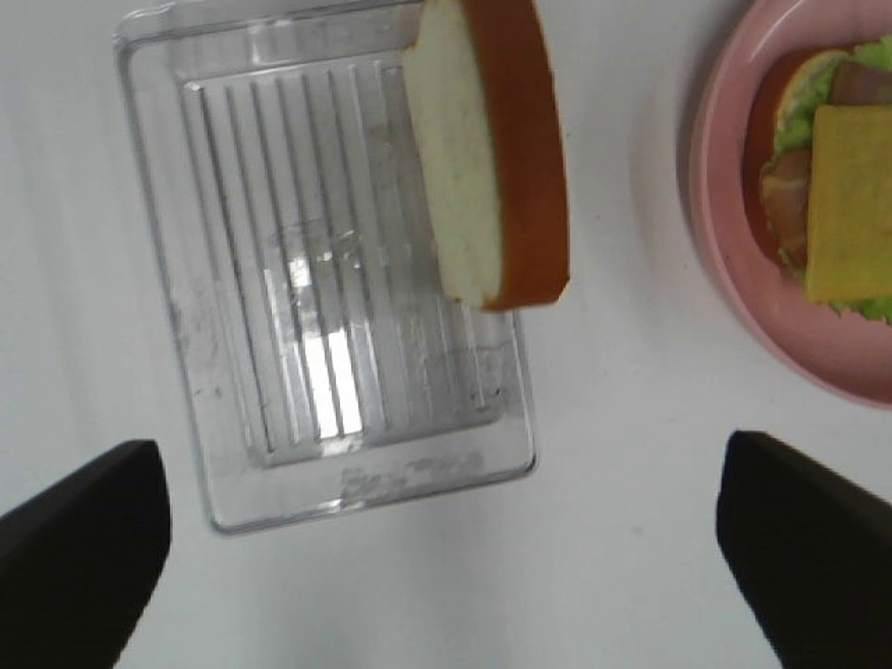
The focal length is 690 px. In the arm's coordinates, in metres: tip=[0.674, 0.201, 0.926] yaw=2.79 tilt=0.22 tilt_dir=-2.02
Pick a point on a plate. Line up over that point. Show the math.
Plate: pixel (843, 351)
Where the gripper would land: (425, 310)
Offset right in the picture ≈ 0.195 m
Offset up in the picture ≈ -0.016 m
Picture right, in the arm's axes = (cos(yaw), sin(yaw)) = (cos(2.79), sin(2.79)) = (-0.939, 0.344)
Picture up, in the arm's axes = (-sin(yaw), cos(yaw)) = (-0.344, -0.939)
Move = offset right * picture right + offset up * picture up = 0.195 * (-0.939, 0.344) + (-0.016) * (-0.344, -0.939) = (-0.178, 0.082) m
Goal = tip + move = (0.674, 0.201) + (-0.178, 0.082) = (0.496, 0.283) m
Length of the move = sqrt((-0.178)^2 + 0.082^2) = 0.196 m
Lined up to begin with (within 0.02 m)? 0.196 >= 0.02, so no
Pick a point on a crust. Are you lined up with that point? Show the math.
Crust: pixel (506, 34)
Where the gripper would land: (425, 310)
Offset right in the picture ≈ 0.018 m
Offset up in the picture ≈ 0.094 m
Picture right, in the arm's axes = (cos(yaw), sin(yaw)) = (cos(2.79), sin(2.79)) = (-0.939, 0.344)
Picture up, in the arm's axes = (-sin(yaw), cos(yaw)) = (-0.344, -0.939)
Move = offset right * picture right + offset up * picture up = 0.018 * (-0.939, 0.344) + 0.094 * (-0.344, -0.939) = (-0.049, -0.082) m
Goal = tip + move = (0.674, 0.201) + (-0.049, -0.082) = (0.625, 0.119) m
Length of the move = sqrt((-0.049)^2 + (-0.082)^2) = 0.096 m
Lined up (within 0.02 m)? 0.096 >= 0.02, so no
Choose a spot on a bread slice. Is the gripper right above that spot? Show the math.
Bread slice: pixel (475, 68)
Where the gripper would land: (425, 310)
Offset right in the picture ≈ 0.010 m
Offset up in the picture ≈ 0.084 m
Picture right, in the arm's axes = (cos(yaw), sin(yaw)) = (cos(2.79), sin(2.79)) = (-0.939, 0.344)
Picture up, in the arm's axes = (-sin(yaw), cos(yaw)) = (-0.344, -0.939)
Move = offset right * picture right + offset up * picture up = 0.010 * (-0.939, 0.344) + 0.084 * (-0.344, -0.939) = (-0.038, -0.075) m
Goal = tip + move = (0.674, 0.201) + (-0.038, -0.075) = (0.636, 0.126) m
Length of the move = sqrt((-0.038)^2 + (-0.075)^2) = 0.084 m
Lined up (within 0.02 m)? 0.084 >= 0.02, so no
